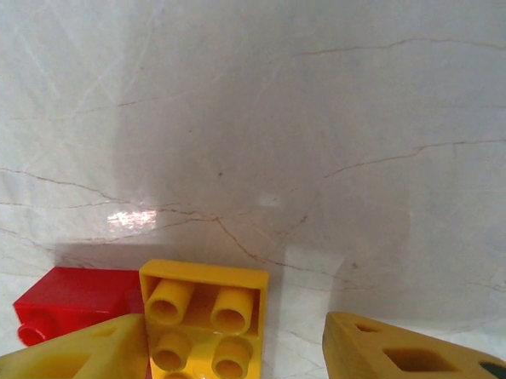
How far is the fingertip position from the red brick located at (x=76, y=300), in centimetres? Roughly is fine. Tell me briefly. 5 cm in a straight line.
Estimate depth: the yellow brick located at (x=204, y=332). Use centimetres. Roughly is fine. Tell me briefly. Roughly 8 cm.
